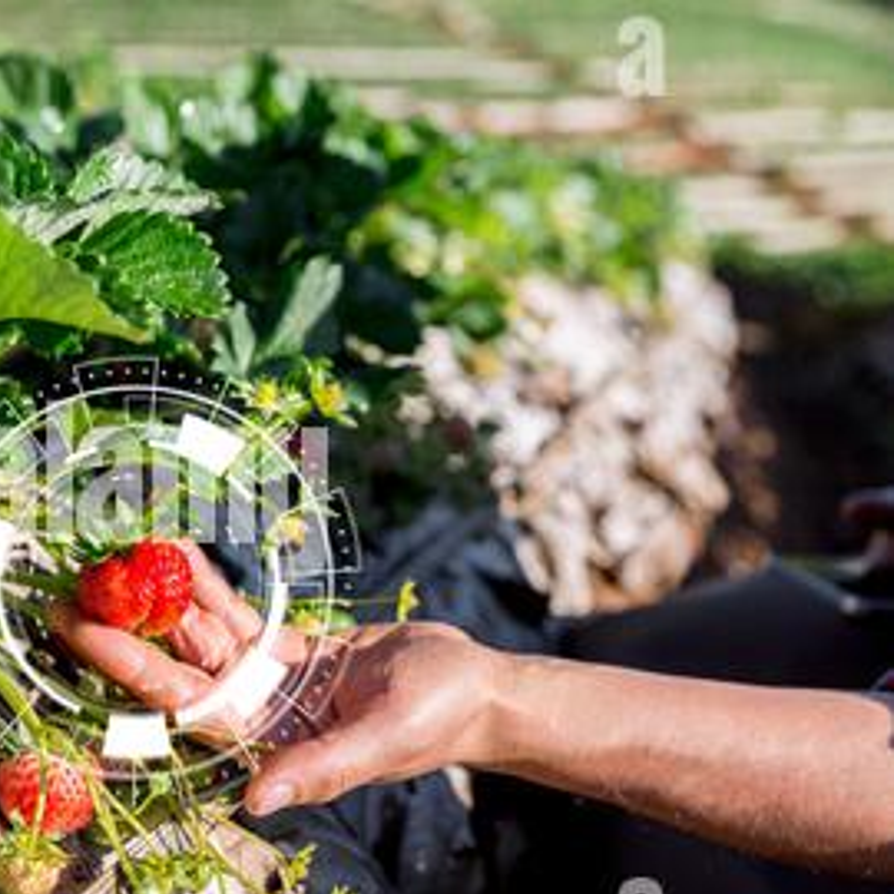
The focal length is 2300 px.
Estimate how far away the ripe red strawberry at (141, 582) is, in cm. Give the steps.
Edges: (75, 588), (194, 588)
Real size ≈ 3.3 cm
Apparent size = 194 − 75 = 119 px
Distance = focal length × real size ÷ apparent size = 2300 × 3.3 ÷ 119 = 63.8 cm
